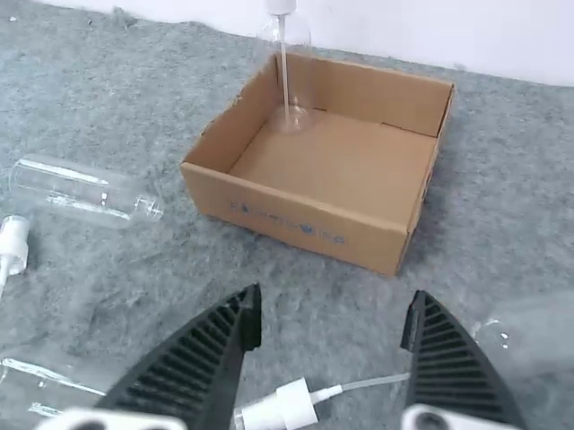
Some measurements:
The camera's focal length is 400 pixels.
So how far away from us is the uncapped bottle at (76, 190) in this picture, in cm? 38 centimeters.
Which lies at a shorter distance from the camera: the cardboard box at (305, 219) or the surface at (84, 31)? The cardboard box at (305, 219).
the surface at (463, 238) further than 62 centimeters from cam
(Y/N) N.
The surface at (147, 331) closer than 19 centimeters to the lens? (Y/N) N.
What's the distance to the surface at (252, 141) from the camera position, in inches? 17 inches.
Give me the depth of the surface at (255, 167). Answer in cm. 40 centimeters.
